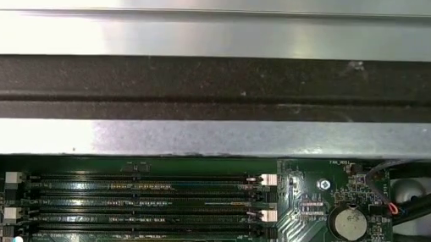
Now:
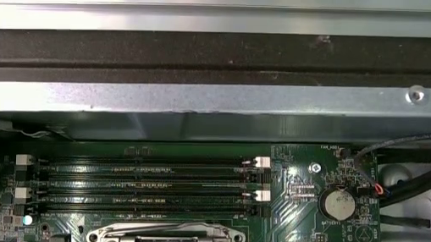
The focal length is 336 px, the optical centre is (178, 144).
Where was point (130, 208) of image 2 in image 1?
[128, 228]
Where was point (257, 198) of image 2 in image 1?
[263, 218]
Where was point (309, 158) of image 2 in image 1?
[318, 174]
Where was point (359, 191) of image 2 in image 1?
[371, 209]
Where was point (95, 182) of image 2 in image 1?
[90, 200]
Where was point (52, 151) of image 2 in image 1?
[45, 167]
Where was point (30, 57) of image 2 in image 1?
[0, 89]
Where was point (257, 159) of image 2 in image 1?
[263, 176]
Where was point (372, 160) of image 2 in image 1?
[385, 175]
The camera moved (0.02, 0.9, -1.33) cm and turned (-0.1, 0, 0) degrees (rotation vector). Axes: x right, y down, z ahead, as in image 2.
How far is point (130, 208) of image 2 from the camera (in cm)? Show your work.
Match in image 1: (128, 228)
Lens distortion: small
With the camera's turn undone = (128, 228) rotated by (0.1, 0, 0) degrees = (128, 227)
Parallax in y = 227 - 208 = 19 px
Pixels from centre = 227 - 144 = 83 px
Depth = (focal length * move down - pixels from centre * move ahead) / parallax = (336 * 0.9 - 83 * (-1.33)) / 19 = (302.4 - (-110.39)) / 19 = 412.79 / 19 = 21.7 cm
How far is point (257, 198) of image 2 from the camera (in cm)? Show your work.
Match in image 1: (263, 218)
Lens distortion: small
With the camera's turn undone = (263, 218) rotated by (0.1, 0, 0) degrees = (263, 217)
Parallax in y = 217 - 198 = 19 px
Pixels from centre = 217 - 144 = 73 px
Depth = (focal length * move down - pixels from centre * move ahead) / parallax = (336 * 0.9 - 73 * (-1.33)) / 19 = (302.4 - (-97.09)) / 19 = 399.49 / 19 = 21.0 cm
